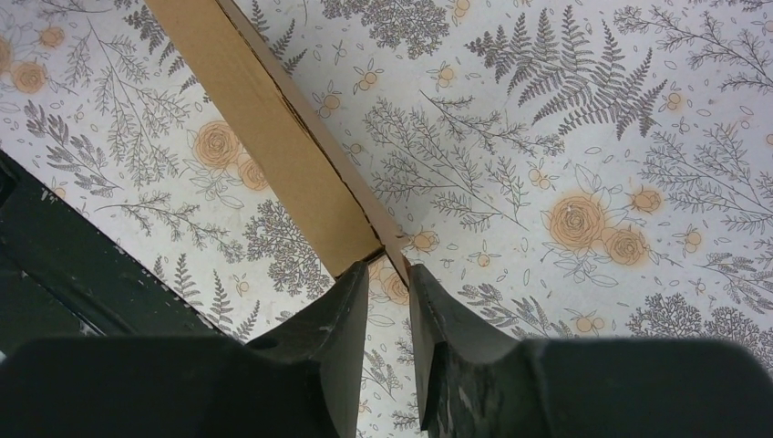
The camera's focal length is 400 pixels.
right of the claw: the box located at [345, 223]? True or false? false
What's the lateral misalignment of the floral cloth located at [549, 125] relative to the jaws? Roughly is fine. 125 mm to the right
Report the distance the box lies ahead of the fingertips along the gripper's heading. Roughly is fine. approximately 30 mm
Quick check: fingertips to the floral cloth, along the approach axis, how far? Roughly is fine. approximately 175 mm
